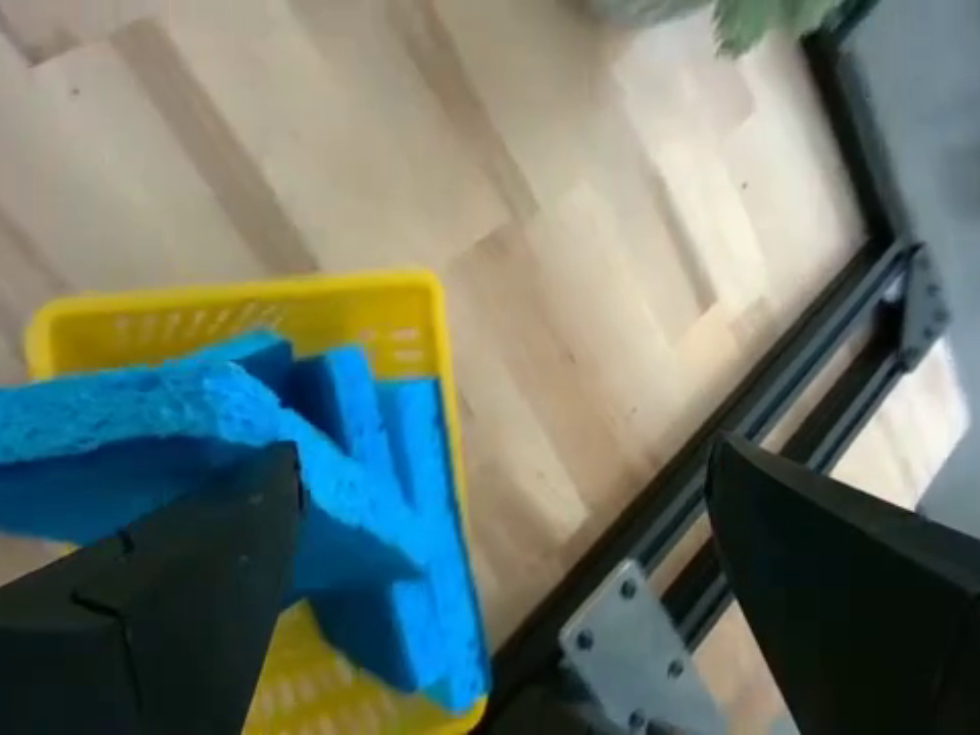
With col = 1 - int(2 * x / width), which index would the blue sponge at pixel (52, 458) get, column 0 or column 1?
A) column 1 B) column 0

A)

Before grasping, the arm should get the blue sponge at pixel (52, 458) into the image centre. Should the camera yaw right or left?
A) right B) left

B)

